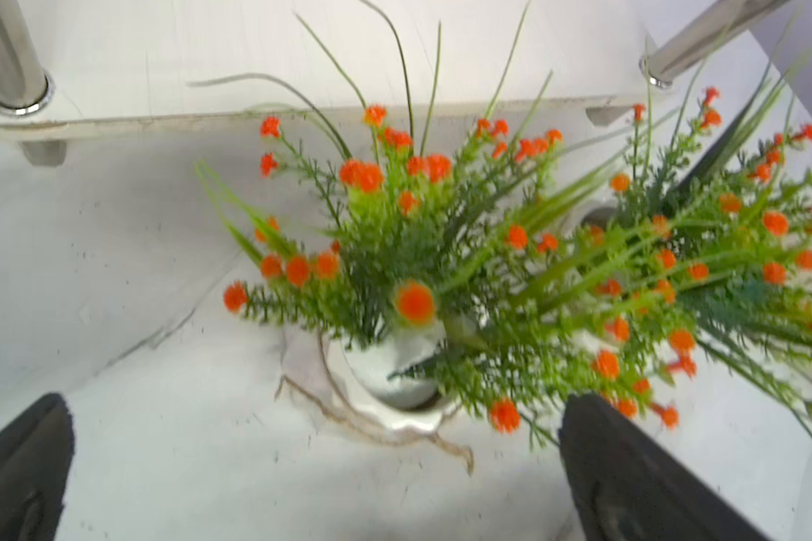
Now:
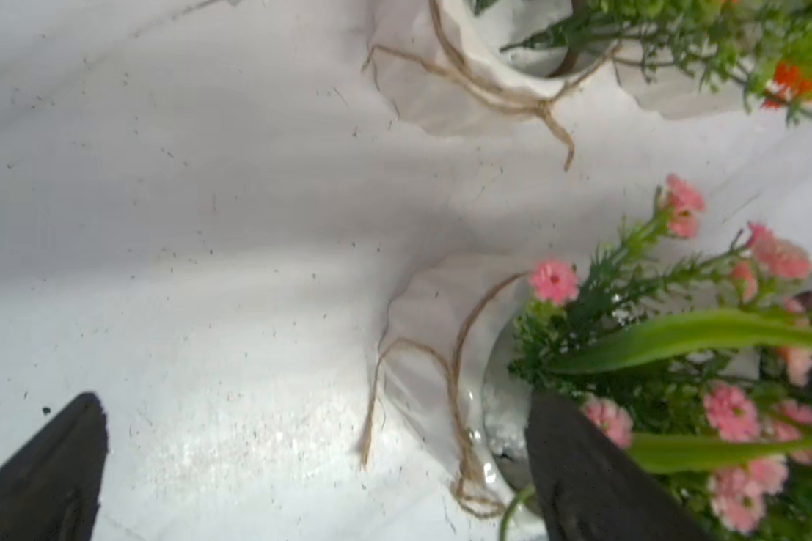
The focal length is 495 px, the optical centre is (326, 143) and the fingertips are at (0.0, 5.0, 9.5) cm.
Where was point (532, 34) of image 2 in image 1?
[411, 364]
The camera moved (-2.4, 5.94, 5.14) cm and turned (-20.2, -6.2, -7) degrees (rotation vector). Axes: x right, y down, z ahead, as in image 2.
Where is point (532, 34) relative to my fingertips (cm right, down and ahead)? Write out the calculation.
In image 1: (411, 364)
Lens distortion: small, but non-square pixels can throw off triangulation
Depth ≈ 20.6 cm
Right of the camera ≈ 8.6 cm
Down from the camera ≈ -4.3 cm
Offset = (right, down, depth) - fingertips = (8.6, -4.3, 20.6) - (0.0, 5.0, 9.5) = (8.6, -9.3, 11.1) cm
Between the fingers? no
